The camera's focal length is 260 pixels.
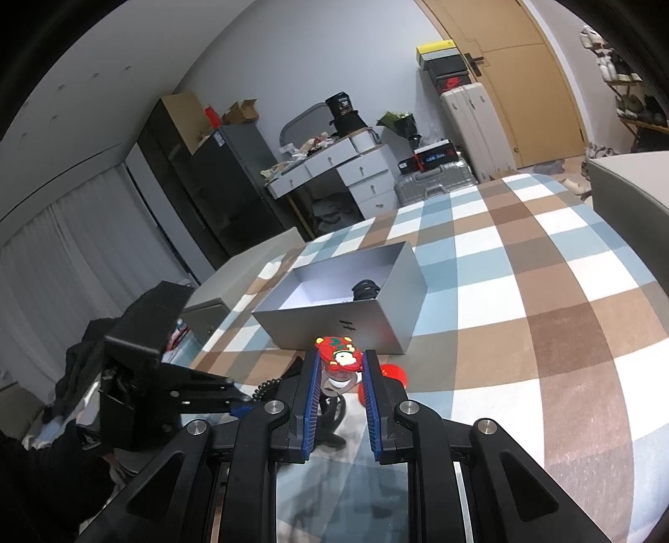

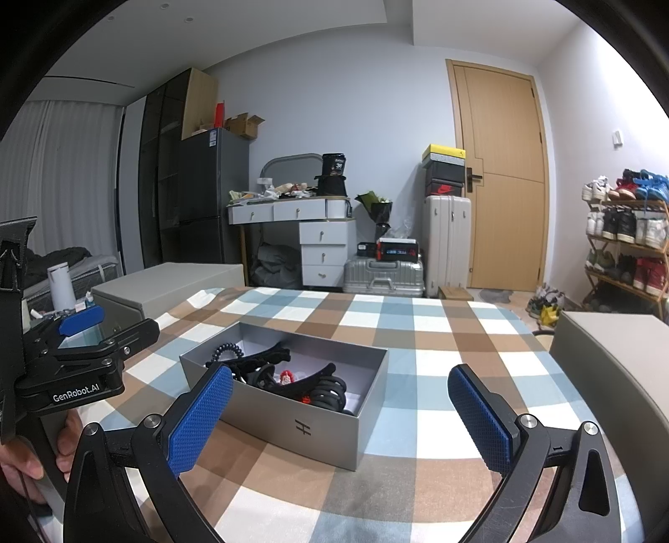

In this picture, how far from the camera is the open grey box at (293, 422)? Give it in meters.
approx. 0.17 m
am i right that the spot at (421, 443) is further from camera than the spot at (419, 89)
no
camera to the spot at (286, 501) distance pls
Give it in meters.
approx. 0.14 m
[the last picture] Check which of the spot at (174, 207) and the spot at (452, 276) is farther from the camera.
the spot at (174, 207)
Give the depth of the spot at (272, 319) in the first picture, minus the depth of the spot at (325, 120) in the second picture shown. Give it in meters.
-1.60 m
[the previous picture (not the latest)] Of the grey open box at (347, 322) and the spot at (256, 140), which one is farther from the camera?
the spot at (256, 140)
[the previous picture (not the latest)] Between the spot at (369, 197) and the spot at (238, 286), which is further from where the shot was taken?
the spot at (369, 197)
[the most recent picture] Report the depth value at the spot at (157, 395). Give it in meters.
approx. 0.23 m
